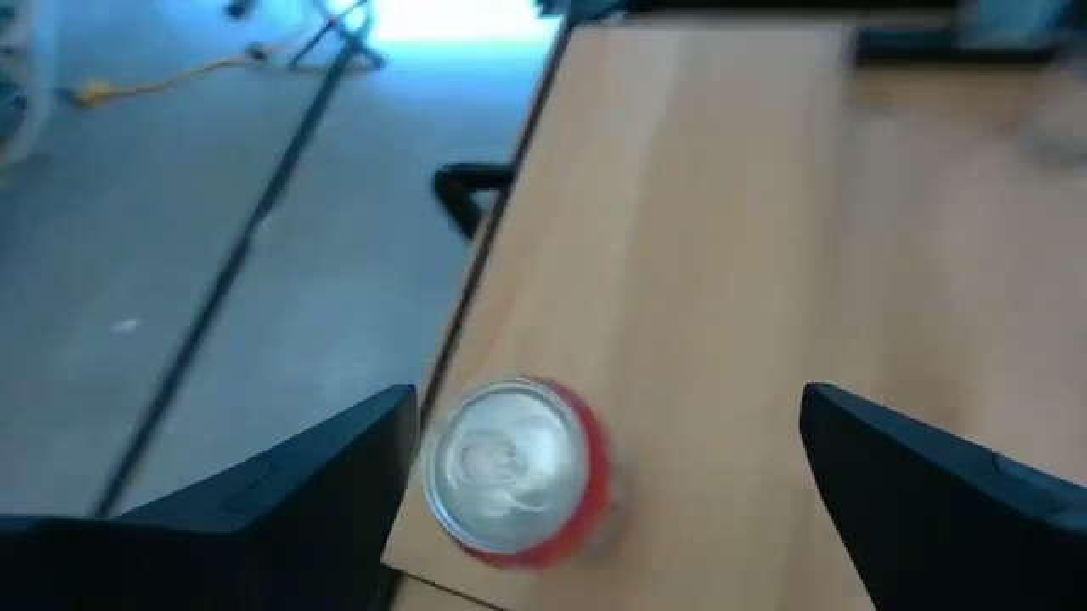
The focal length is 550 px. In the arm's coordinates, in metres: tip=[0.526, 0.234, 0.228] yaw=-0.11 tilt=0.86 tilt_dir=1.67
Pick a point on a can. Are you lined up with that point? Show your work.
Can: pixel (518, 464)
Going straight down, the gripper lands at: (661, 521)
Offset right in the image: about -0.037 m
Offset up in the image: about 0.005 m
Image right, in the arm's axes = (cos(yaw), sin(yaw)) = (cos(-0.11), sin(-0.11)) = (0.994, -0.110)
Image up, in the arm's axes = (-sin(yaw), cos(yaw)) = (0.110, 0.994)
Move = offset right * image right + offset up * image up = -0.037 * (0.994, -0.110) + 0.005 * (0.110, 0.994) = (-0.036, 0.009) m
Target = tip + move = (0.526, 0.234) + (-0.036, 0.009) = (0.490, 0.243) m
Length of the move = sqrt((-0.036)^2 + 0.009^2) = 0.037 m
Lined up (within 0.02 m)? 0.037 >= 0.02, so no
